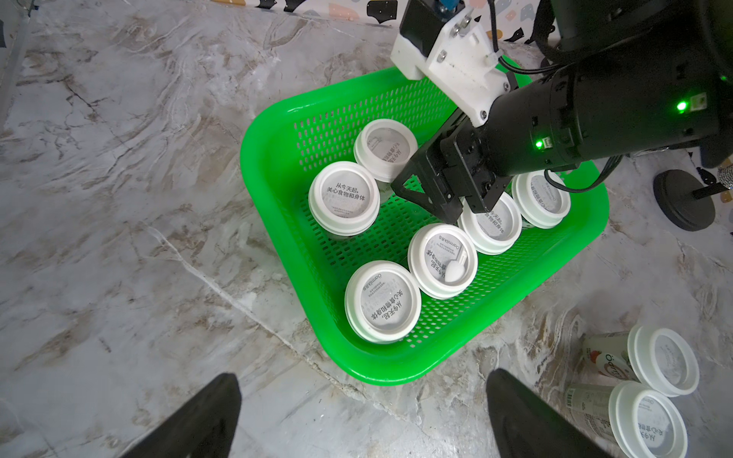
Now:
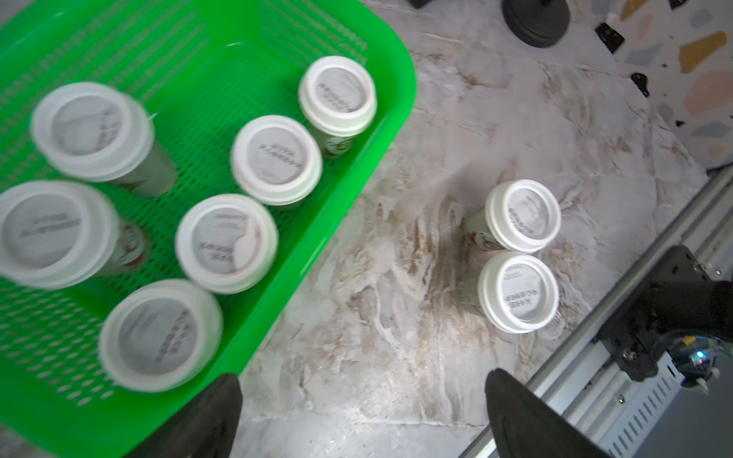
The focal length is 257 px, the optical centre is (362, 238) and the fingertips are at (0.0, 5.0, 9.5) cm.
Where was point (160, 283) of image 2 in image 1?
[394, 264]
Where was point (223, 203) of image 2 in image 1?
[452, 231]
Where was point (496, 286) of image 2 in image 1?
[632, 410]
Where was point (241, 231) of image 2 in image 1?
[454, 256]
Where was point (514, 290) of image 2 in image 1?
[644, 421]
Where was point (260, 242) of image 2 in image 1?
[465, 272]
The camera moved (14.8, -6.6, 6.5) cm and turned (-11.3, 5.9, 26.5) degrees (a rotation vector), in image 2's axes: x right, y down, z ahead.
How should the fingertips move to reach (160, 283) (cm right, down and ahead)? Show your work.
In image 1: (394, 264)
Lens distortion: small
With the camera's turn undone = (394, 264) rotated by (11.3, -5.9, -26.5) degrees = (365, 204)
Parallax in x = 365 - 160 = 205 px
Pixels from centre = 365 - 362 = 3 px
Depth = (focal length · move right - pixels from centre · move ahead) / parallax = (257 · 14.8 - 3 · 6.5) / 205 = (3803.6 - 19.5) / 205 = 3784.1 / 205 = 18.5 cm
Right of the camera ≈ -14.6 cm
Down from the camera ≈ 3.0 cm
From the fingertips = (right, down, depth) - fingertips = (-14.6, 3.0, 18.5) - (0.0, 5.0, 9.5) = (-14.6, -2.0, 9.0) cm
Between the fingers? no
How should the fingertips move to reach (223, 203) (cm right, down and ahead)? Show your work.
In image 1: (452, 231)
Lens distortion: small
With the camera's turn undone = (452, 231) rotated by (11.3, -5.9, -26.5) degrees = (403, 148)
Parallax in x = 403 - 223 = 180 px
Pixels from centre = 403 - 362 = 41 px
Depth = (focal length · move right - pixels from centre · move ahead) / parallax = (257 · 14.8 - 41 · 6.5) / 180 = (3803.6 - 266.5) / 180 = 3537.1 / 180 = 19.7 cm
Right of the camera ≈ -10.7 cm
Down from the camera ≈ -2.5 cm
From the fingertips = (right, down, depth) - fingertips = (-10.7, -2.5, 19.7) - (0.0, 5.0, 9.5) = (-10.7, -7.5, 10.2) cm
Between the fingers? no
